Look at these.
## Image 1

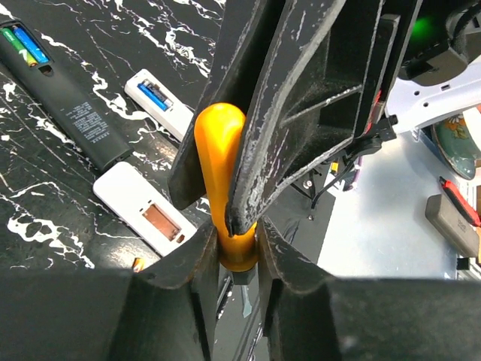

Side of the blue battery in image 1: left.
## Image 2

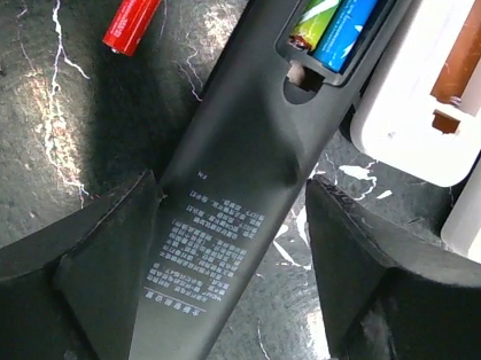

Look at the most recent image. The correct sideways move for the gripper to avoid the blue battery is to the left.
